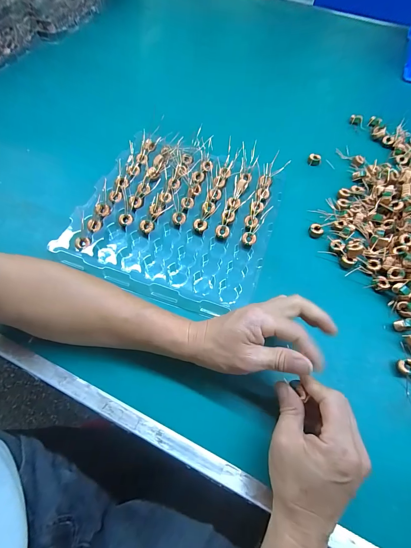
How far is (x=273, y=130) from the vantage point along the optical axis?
1074 mm

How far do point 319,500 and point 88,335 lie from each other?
0.259 metres

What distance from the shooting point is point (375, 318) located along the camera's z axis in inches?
14.11

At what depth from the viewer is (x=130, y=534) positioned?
1.056ft

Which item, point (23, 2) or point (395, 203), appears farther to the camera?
point (23, 2)

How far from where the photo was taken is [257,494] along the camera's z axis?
0.257 m

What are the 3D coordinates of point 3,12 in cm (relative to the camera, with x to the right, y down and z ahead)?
(-45.0, -58.3, 58.5)

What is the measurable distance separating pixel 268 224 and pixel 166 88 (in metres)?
0.878

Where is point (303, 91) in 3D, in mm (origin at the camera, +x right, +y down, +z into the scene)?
(327, -610, 878)

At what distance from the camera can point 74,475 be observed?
0.359 meters

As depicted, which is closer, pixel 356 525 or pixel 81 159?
pixel 356 525

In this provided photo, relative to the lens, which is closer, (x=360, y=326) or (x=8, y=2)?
(x=360, y=326)

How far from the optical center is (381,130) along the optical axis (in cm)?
52.3

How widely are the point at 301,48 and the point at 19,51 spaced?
30.78 inches

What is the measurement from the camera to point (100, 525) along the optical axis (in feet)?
1.159

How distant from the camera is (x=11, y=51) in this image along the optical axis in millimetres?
610

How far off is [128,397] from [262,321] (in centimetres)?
17.4

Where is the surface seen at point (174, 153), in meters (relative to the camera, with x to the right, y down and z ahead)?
(-0.053, -0.211, 0.458)

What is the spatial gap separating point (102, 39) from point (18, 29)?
0.236 meters

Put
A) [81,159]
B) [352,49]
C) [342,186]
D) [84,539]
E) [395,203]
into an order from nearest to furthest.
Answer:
[84,539] → [395,203] → [342,186] → [81,159] → [352,49]

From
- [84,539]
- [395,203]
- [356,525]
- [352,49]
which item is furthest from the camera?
[352,49]

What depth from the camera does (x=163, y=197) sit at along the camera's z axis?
42.4 cm

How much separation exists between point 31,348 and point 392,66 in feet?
3.417
